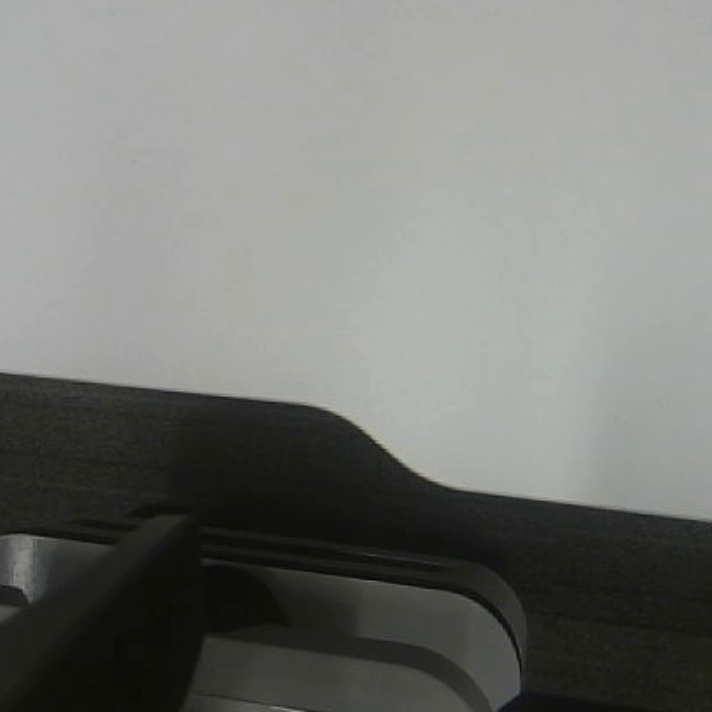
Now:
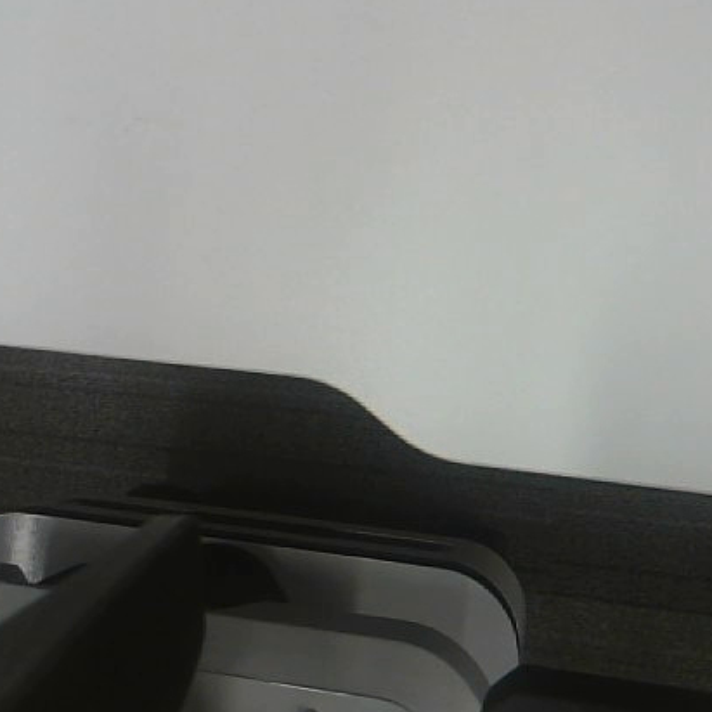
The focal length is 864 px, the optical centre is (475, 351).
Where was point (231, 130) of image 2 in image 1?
[233, 159]
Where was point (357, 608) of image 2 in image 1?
[358, 632]
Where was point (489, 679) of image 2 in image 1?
[492, 706]
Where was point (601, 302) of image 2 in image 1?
[600, 328]
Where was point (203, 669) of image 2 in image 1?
[203, 693]
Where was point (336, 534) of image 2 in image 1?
[337, 555]
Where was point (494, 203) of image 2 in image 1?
[493, 230]
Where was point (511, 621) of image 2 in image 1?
[514, 644]
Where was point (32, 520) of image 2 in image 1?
[33, 541]
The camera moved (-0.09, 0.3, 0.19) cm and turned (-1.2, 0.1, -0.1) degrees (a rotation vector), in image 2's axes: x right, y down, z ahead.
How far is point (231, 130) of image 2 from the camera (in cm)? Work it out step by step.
In image 1: (233, 159)
Lens distortion: small
Without the rotation = (233, 159) rotated by (1.2, -0.1, 0.1) degrees = (231, 139)
Parallax in y = 139 - 130 = 9 px, too small to triangulate
Estimated depth ~ 32.1 cm
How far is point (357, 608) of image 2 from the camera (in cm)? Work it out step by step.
In image 1: (358, 632)
Lens distortion: small
Without the rotation = (358, 632) rotated by (1.2, -0.1, 0.1) degrees = (357, 612)
Parallax in y = 612 - 608 = 4 px, too small to triangulate
Estimated depth ~ 77.3 cm
